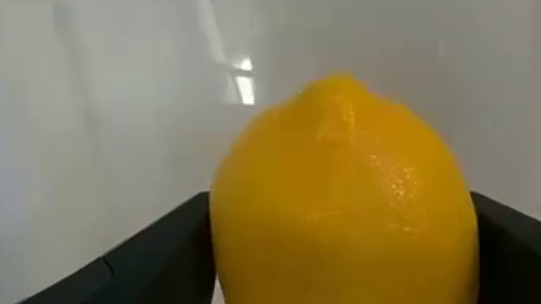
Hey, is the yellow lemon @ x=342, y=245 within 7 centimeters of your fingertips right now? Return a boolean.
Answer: true
